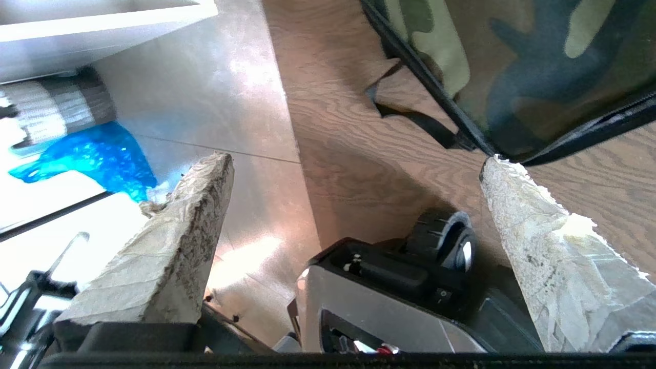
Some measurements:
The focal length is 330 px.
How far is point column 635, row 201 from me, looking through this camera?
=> 40.0cm.
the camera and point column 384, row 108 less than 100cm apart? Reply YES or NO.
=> YES.
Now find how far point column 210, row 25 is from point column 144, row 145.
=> 106.8cm.
